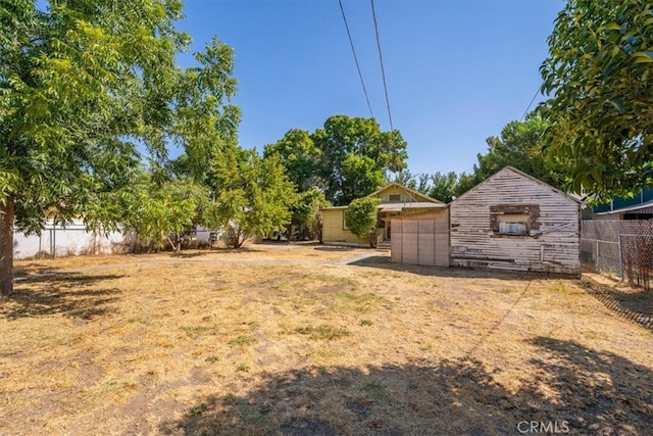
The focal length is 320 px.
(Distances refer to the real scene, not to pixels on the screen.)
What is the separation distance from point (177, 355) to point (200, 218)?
17.3 meters

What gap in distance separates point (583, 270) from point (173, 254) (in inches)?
801

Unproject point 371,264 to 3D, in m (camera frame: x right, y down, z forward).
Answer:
(2.06, 2.13, 14.36)

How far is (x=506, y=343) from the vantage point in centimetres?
503

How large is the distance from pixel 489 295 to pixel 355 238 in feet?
54.4

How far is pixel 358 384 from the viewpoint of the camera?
3.69m

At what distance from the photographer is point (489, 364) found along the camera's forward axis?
4.27 meters

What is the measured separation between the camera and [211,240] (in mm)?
23266

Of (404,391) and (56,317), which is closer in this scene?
(404,391)

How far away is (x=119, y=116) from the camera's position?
655 centimetres

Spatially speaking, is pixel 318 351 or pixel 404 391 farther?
pixel 318 351

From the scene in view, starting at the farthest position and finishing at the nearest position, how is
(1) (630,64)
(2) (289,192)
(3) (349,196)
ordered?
(3) (349,196) → (2) (289,192) → (1) (630,64)

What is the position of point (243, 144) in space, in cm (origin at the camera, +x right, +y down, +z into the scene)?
(-639, -565, 2436)

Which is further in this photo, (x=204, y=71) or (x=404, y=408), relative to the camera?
(x=204, y=71)

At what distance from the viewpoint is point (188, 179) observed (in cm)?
1093

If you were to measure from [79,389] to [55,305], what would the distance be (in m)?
4.97

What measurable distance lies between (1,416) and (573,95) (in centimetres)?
551

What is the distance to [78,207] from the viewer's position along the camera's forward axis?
561 cm

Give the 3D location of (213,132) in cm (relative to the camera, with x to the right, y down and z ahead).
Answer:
(-266, -202, 747)

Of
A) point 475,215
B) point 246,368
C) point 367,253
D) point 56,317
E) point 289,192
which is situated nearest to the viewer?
point 246,368

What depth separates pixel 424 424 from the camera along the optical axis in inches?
116

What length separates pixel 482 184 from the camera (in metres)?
13.2

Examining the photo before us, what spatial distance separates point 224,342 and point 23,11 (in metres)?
6.78
